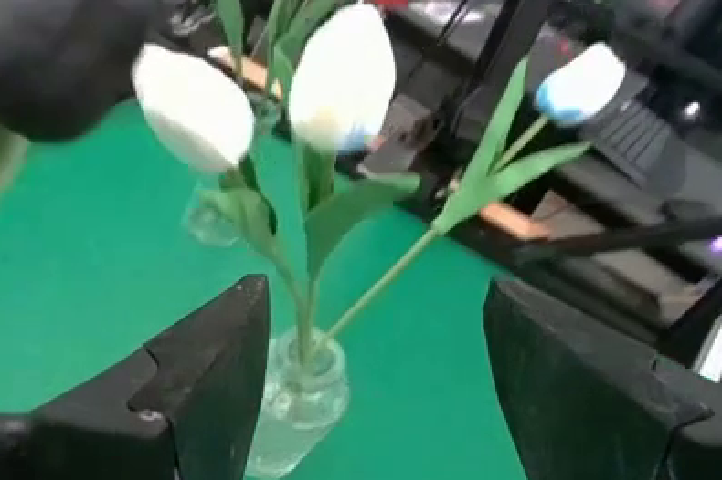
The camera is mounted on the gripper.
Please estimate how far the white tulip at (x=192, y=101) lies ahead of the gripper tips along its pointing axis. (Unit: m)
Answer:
0.082 m
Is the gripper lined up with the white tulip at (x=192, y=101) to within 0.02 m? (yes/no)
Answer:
no
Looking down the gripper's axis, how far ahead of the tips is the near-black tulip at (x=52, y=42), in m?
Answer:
0.024 m
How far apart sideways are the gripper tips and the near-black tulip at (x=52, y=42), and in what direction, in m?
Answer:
left by 0.062 m
